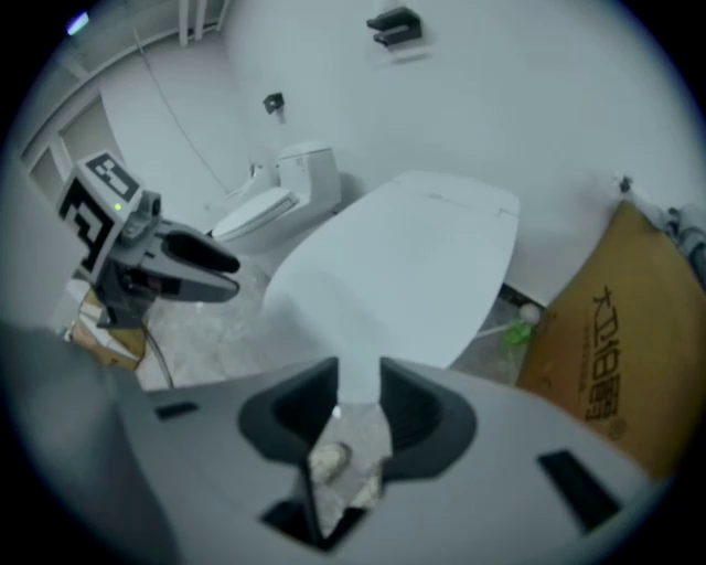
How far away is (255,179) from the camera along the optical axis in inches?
51.51

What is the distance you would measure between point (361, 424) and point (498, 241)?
67.4 centimetres

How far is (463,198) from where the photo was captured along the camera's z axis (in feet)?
1.204

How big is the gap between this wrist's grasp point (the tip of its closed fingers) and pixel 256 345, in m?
0.864

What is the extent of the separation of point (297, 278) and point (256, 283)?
3.071 feet

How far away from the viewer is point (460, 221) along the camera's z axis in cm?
31.0

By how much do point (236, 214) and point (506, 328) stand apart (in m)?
1.480

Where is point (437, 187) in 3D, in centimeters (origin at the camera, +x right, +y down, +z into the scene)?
(24.1, -26.4, 42.7)

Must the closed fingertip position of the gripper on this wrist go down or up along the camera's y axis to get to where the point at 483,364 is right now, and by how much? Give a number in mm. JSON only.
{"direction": "down", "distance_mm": 308}

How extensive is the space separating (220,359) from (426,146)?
4.740 feet

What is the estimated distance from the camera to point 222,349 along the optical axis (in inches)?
29.38

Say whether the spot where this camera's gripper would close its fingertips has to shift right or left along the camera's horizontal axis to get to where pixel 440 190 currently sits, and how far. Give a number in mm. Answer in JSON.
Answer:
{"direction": "right", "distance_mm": 247}

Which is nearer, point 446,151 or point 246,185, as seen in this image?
point 446,151

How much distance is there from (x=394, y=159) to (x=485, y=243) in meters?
0.660

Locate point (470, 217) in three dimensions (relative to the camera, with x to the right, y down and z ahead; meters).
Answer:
(0.252, -0.129, 0.312)

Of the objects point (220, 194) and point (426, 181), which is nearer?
point (426, 181)

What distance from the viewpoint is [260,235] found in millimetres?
745

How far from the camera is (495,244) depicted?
9.99 inches

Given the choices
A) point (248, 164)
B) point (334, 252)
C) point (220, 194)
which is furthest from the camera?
point (220, 194)

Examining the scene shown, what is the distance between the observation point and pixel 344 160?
2.981 ft

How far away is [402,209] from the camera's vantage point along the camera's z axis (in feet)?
1.232

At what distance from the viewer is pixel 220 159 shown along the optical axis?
1451mm

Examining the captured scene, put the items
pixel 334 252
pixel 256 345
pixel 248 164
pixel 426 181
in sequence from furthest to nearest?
pixel 248 164 → pixel 256 345 → pixel 426 181 → pixel 334 252

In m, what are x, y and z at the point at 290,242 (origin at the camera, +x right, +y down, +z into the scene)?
(-0.394, -0.205, 0.949)

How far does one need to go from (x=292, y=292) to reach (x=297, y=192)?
0.809 metres

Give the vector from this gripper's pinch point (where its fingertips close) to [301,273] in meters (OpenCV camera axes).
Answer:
(-0.092, -0.059, 0.187)

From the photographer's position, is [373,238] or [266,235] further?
[266,235]
